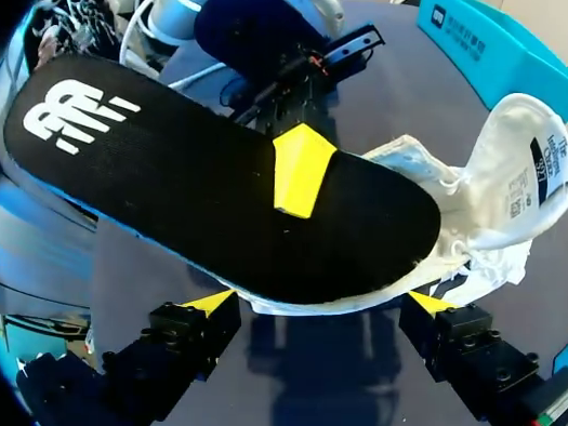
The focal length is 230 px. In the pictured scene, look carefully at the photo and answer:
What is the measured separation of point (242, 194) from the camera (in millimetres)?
90

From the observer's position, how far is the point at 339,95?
0.277m

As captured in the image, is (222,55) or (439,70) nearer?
(222,55)

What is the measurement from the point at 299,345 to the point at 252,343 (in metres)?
0.043

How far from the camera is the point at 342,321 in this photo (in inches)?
6.98

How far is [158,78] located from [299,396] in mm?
615

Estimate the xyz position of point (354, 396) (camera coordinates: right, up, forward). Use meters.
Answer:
(0.054, -0.165, 0.148)

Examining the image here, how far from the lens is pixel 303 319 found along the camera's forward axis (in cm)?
18.4

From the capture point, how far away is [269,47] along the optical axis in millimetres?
118

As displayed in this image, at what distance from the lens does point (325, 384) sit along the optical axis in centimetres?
15.8

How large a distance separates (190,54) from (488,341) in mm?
646

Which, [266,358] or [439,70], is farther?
[439,70]

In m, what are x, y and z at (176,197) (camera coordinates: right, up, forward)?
(-0.038, 0.005, 0.073)

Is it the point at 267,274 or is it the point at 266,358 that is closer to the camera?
the point at 267,274

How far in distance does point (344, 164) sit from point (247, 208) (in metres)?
0.052

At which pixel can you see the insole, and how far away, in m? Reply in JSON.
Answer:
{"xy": [210, 195], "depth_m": 0.081}

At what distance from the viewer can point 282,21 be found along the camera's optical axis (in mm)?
101

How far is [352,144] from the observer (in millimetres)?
242
